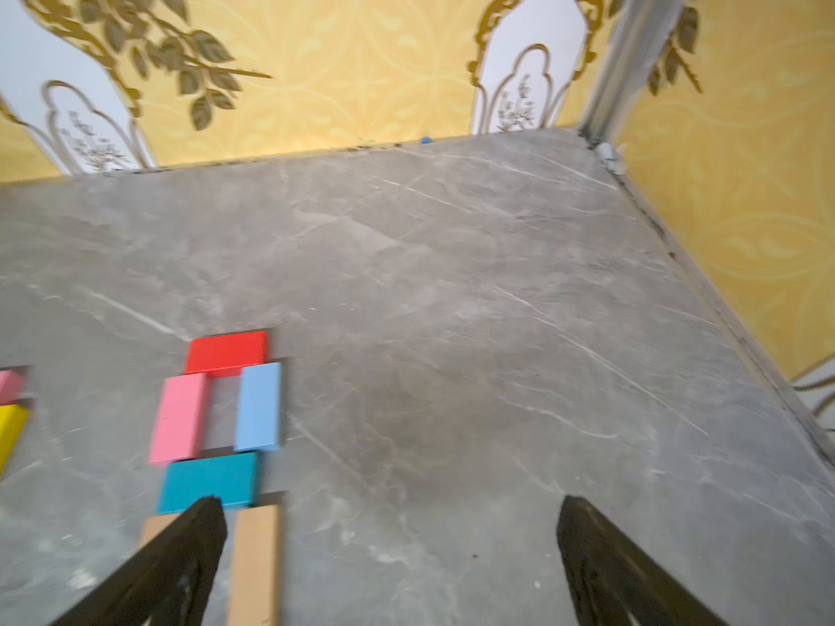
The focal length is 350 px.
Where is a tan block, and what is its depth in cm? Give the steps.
Pixel: (253, 563)
Edges: (230, 564), (281, 566)
Size in the image = sqrt((281 - 230)^2 + (566 - 564)^2) = 51 px
Actual size ≈ 3.1 cm
Distance from the camera = focal length * actual size / size in the image = 350 * 3.1 / 51 = 21.3 cm
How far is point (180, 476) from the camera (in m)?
0.24
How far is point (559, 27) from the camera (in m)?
0.39
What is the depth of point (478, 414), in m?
0.27
